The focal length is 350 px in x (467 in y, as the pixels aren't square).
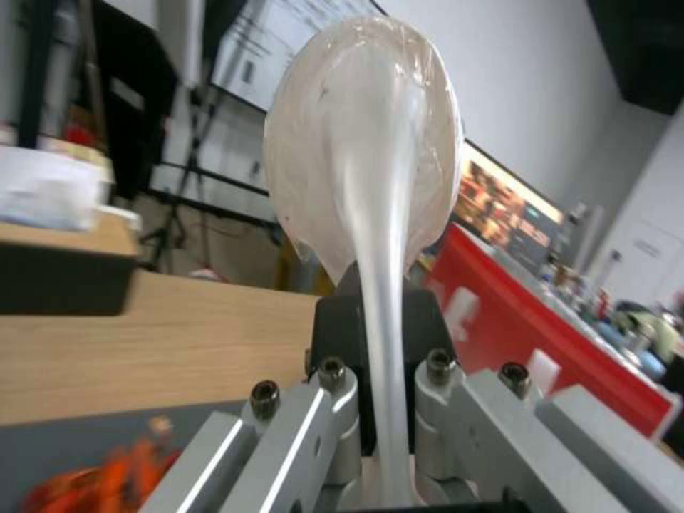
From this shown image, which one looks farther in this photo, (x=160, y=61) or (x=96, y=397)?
(x=160, y=61)

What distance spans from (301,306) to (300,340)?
0.091 meters

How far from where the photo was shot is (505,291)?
0.393 m

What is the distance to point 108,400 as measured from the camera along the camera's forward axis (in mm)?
386

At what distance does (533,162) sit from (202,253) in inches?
158.50

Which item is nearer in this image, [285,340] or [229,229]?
[285,340]

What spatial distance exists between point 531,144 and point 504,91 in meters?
0.844

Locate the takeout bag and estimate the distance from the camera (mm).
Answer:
[569, 335], 343 mm

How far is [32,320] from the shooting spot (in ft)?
1.352

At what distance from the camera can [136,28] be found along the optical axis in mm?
1952

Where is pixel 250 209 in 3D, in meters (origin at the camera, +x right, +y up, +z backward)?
(-0.739, 0.308, -2.833)

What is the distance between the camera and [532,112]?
3954 millimetres

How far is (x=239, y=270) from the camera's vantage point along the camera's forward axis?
2203 mm

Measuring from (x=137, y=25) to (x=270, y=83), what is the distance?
819mm

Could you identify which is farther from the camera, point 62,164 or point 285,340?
point 285,340

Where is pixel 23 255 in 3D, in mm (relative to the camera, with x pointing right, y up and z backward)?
(-369, 4, -400)

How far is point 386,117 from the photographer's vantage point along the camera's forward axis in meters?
0.127

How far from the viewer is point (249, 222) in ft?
9.099
